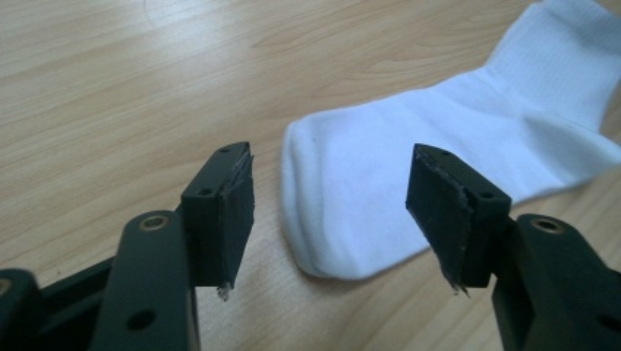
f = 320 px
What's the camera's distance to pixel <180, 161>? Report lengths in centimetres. 16.1cm
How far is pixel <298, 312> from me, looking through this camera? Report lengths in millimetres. 132mm
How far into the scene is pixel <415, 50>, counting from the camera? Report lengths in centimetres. 21.8cm
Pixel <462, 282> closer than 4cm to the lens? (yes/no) no
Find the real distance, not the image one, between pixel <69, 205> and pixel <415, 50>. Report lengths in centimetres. 22.1cm
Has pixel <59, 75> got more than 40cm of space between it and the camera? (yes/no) no
